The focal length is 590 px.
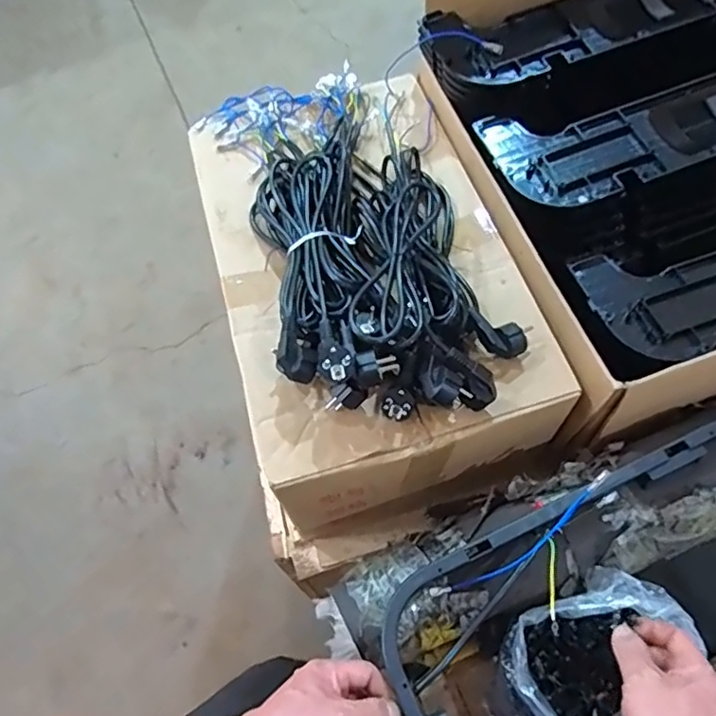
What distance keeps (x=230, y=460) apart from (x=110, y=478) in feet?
1.115

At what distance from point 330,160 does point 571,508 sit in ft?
1.629

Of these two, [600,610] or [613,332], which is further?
[613,332]

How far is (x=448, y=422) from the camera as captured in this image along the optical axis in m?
0.625

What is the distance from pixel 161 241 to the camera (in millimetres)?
1987

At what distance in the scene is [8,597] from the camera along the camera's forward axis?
4.965 feet

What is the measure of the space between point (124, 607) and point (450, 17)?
4.777ft

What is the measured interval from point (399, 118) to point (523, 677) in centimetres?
70.2

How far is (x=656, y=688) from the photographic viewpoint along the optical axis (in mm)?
492

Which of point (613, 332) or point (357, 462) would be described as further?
point (613, 332)

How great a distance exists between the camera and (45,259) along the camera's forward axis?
194.2cm

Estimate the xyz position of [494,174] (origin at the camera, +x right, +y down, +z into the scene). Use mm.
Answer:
(170, -228, 739)

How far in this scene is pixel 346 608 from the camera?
611mm

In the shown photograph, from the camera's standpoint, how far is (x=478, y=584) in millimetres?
598

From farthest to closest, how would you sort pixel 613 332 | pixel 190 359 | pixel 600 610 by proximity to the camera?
pixel 190 359, pixel 613 332, pixel 600 610

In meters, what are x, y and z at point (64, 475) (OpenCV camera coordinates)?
(-0.813, 0.327, 1.644)

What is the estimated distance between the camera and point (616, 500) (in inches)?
24.63

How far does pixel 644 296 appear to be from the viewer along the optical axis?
2.279 ft

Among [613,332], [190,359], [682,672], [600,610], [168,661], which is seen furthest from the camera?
[190,359]

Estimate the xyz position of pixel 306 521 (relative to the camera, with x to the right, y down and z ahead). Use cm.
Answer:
(-6.3, 19.9, 72.3)

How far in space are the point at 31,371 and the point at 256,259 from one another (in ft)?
4.482

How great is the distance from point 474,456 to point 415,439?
0.112m

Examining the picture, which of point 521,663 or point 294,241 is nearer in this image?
point 521,663
